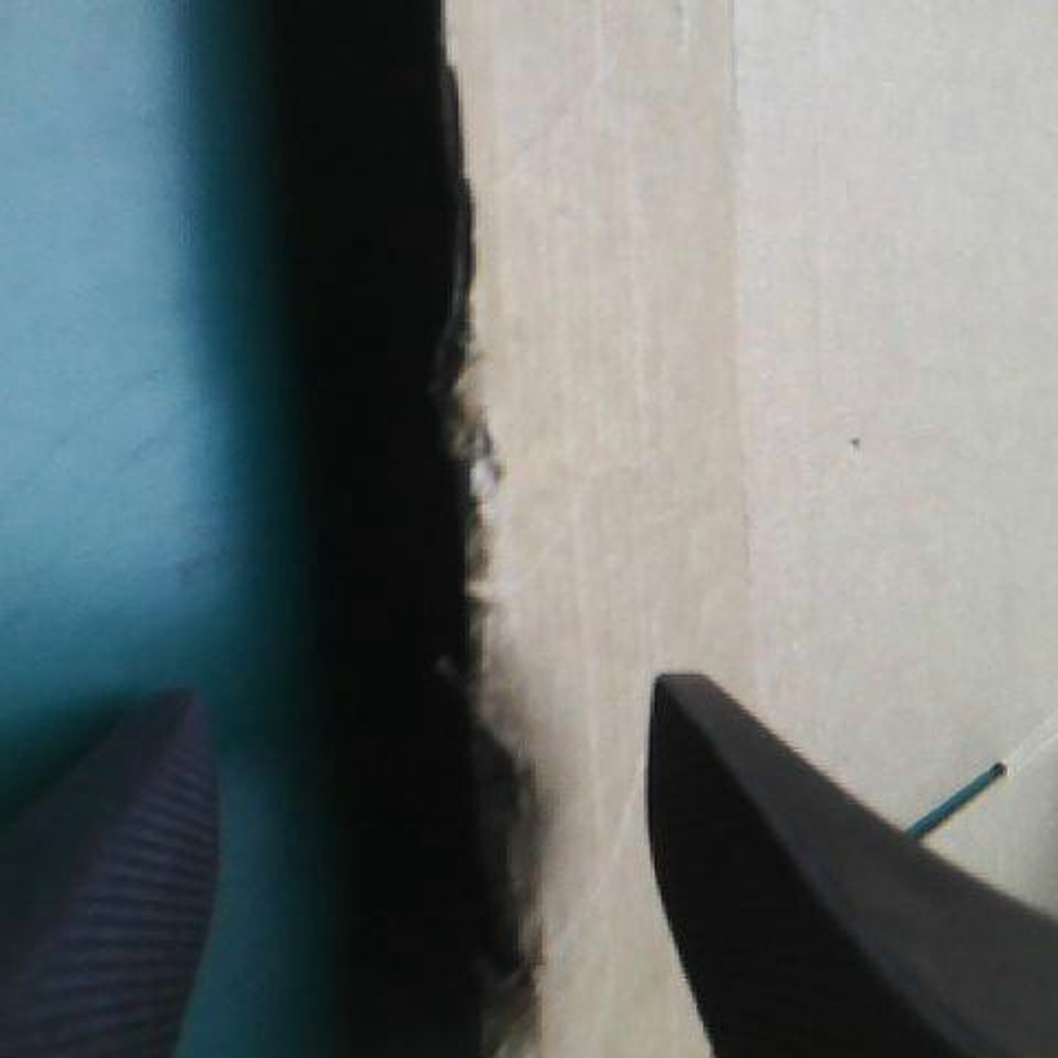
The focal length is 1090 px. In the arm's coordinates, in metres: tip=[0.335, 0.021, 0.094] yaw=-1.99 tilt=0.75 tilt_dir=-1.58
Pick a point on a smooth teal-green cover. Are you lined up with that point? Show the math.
Smooth teal-green cover: at (9, 505)
Where the gripper would land if it went straight down: (299, 712)
Error right in the image ~ -0.034 m
Error up in the image ~ 0.030 m
Image right, in the arm's axes = (cos(yaw), sin(yaw)) = (cos(-1.99), sin(-1.99)) = (-0.407, -0.913)
Image up, in the arm's axes = (-sin(yaw), cos(yaw)) = (0.913, -0.407)
Move = error right * image right + error up * image up = -0.034 * (-0.407, -0.913) + 0.030 * (0.913, -0.407) = (0.041, 0.019) m
Target = tip + move = (0.335, 0.021) + (0.041, 0.019) = (0.376, 0.040) m
Length of the move = sqrt(0.041**2 + 0.019**2) = 0.045 m
Lined up (within 0.02 m)? 0.045 >= 0.02, so no
